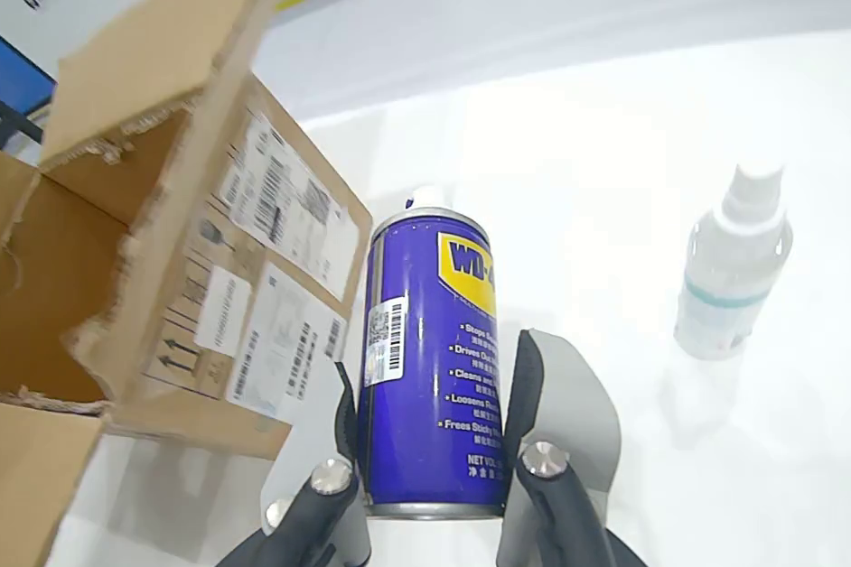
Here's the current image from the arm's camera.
* **the cardboard box compared to the small white spray bottle, nearer:** the small white spray bottle
* **the blue spray can len:** 8.1 centimetres
* **object width the blue spray can:** 3.5 centimetres
* **the cardboard box at (35, 268) → the small white spray bottle at (738, 248) length:** 58.0 centimetres
* **camera-to-blue spray can distance:** 10.4 centimetres
